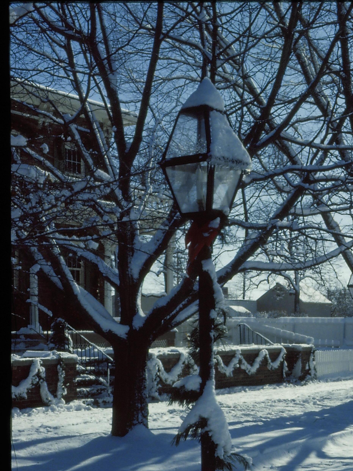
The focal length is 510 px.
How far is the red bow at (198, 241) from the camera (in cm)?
324.0
